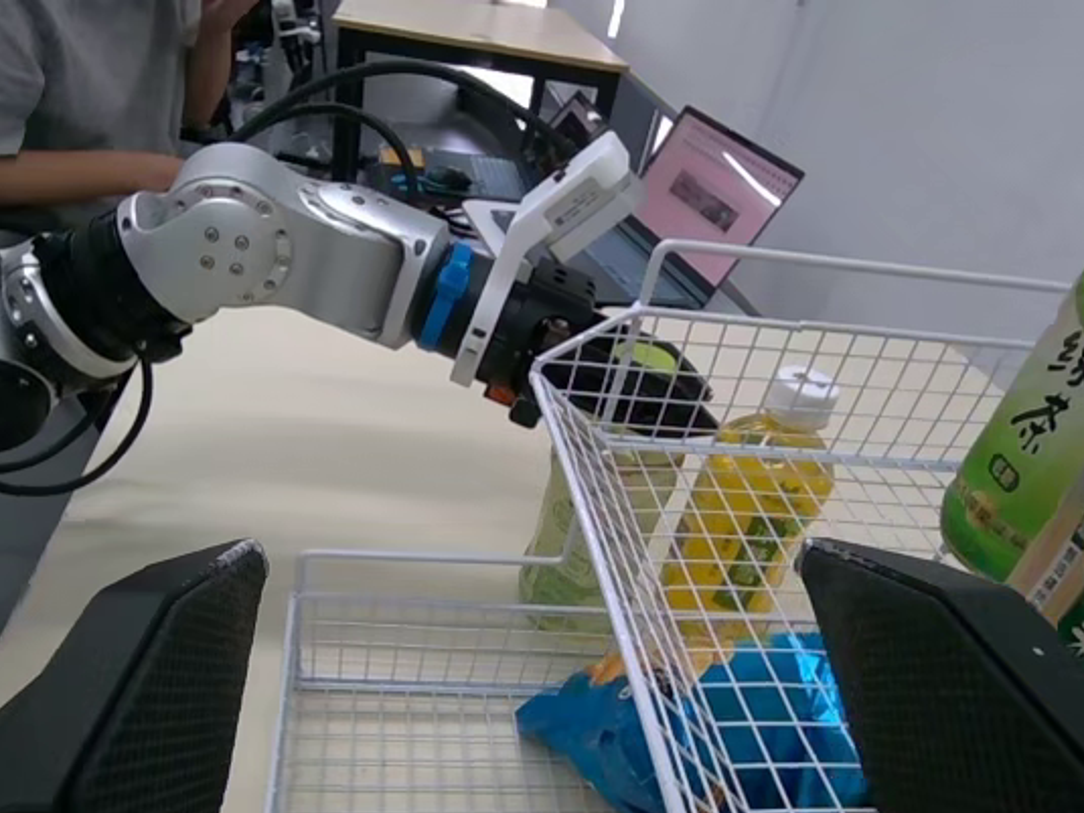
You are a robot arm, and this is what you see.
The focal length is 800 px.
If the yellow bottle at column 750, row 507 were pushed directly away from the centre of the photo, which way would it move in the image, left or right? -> right
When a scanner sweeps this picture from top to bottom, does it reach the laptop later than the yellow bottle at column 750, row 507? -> no
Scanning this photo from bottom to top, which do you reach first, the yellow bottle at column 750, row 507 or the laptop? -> the yellow bottle
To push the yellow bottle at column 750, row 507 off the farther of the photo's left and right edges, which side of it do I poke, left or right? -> right
